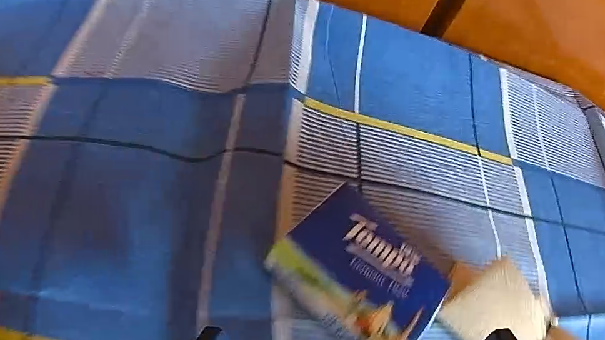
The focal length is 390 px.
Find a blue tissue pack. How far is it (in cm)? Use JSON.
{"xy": [344, 262], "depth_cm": 16.1}
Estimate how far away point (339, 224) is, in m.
0.17
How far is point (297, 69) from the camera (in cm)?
22.3
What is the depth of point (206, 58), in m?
0.22
